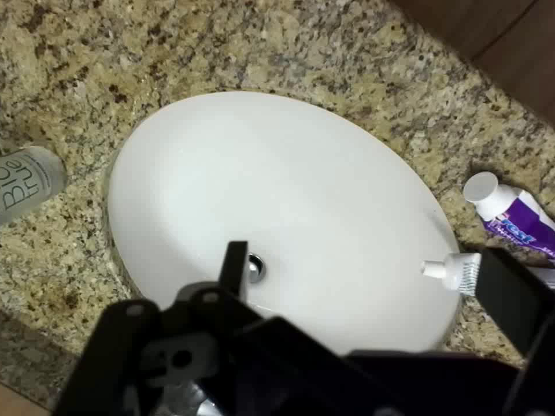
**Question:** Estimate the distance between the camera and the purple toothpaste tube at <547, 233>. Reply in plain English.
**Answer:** The purple toothpaste tube at <547, 233> sits about 0.372 m away.

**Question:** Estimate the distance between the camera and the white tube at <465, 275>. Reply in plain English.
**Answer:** The white tube at <465, 275> sits about 0.371 m away.

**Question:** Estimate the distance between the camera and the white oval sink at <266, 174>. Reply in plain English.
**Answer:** The white oval sink at <266, 174> sits about 0.429 m away.

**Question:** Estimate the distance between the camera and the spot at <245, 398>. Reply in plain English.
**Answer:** The spot at <245, 398> sits about 0.098 m away.

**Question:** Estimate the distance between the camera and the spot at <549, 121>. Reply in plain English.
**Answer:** The spot at <549, 121> sits about 0.369 m away.

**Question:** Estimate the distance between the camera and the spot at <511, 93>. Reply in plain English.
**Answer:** The spot at <511, 93> sits about 0.364 m away.

